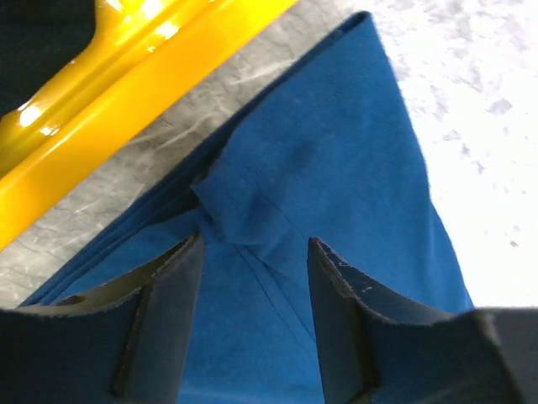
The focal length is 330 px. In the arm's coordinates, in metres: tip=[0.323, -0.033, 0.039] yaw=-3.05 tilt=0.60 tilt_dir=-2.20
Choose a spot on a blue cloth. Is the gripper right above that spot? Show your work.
Blue cloth: pixel (320, 160)
Spot straight below the gripper: (244, 230)
Gap right in the image ≈ 0.046 m
Gap up in the image ≈ 0.027 m
Image right, in the arm's axes = (cos(yaw), sin(yaw)) = (cos(-3.05), sin(-3.05)) = (-0.996, -0.091)
Image up, in the arm's axes = (-sin(yaw), cos(yaw)) = (0.091, -0.996)
Move = gap right × image right + gap up × image up = 0.046 × (-0.996, -0.091) + 0.027 × (0.091, -0.996) = (-0.043, -0.031) m
Goal = tip + move = (0.323, -0.033) + (-0.043, -0.031) = (0.280, -0.064) m
Length of the move = √((-0.043)² + (-0.031)²) = 0.053 m
Lined up (within 0.02 m)? 0.053 ≥ 0.02, so no
